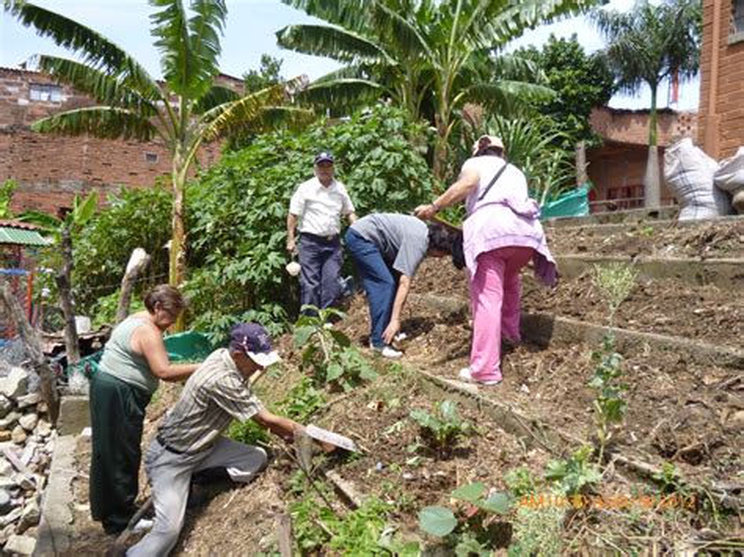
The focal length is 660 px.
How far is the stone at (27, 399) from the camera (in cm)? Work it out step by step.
Edges: (17, 402), (40, 396)
Actual size ≈ 29.4 cm
Size in the image = √((40 - 17)² + (402 - 396)²) = 24 px
Distance from the camera = focal length · actual size / size in the image = 660 · 29.4 / 24 = 808.5 cm
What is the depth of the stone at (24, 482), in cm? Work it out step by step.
Edges: (14, 478), (37, 484)
Actual size ≈ 25.0 cm
Size in the image = √((37 - 14)² + (484 - 478)²) = 24 px
Distance from the camera = focal length · actual size / size in the image = 660 · 25.0 / 24 = 687.5 cm
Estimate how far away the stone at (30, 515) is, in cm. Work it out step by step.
Edges: (34, 503), (24, 530)
Actual size ≈ 28.2 cm
Size in the image = √((34 - 24)² + (530 - 503)²) = 29 px
Distance from the camera = focal length · actual size / size in the image = 660 · 28.2 / 29 = 641.8 cm
